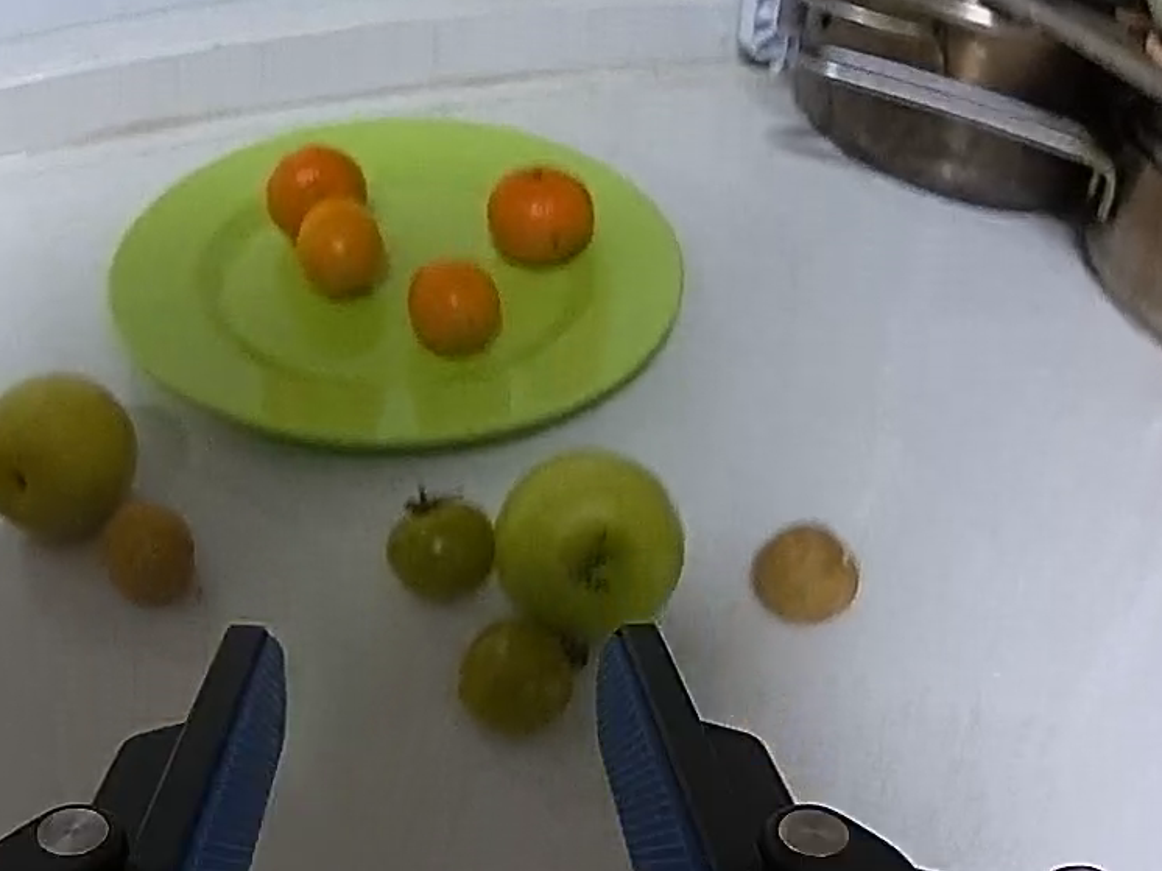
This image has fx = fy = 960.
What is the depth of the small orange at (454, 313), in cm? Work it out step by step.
Actual size ≈ 3.4 cm
Opposite edges: (454, 259), (454, 357)
Size in the image = 357 - 259 = 98 px
Distance from the camera = focal length * actual size / size in the image = 960 * 3.4 / 98 = 33.3 cm
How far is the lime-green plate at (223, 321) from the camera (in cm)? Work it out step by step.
Actual size ≈ 21.5 cm
Opposite edges: (109, 284), (681, 284)
Size in the image = 681 - 109 = 572 px
Distance from the camera = focal length * actual size / size in the image = 960 * 21.5 / 572 = 36.1 cm
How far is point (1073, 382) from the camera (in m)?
0.34
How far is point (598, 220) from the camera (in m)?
0.39
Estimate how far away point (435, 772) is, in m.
0.22
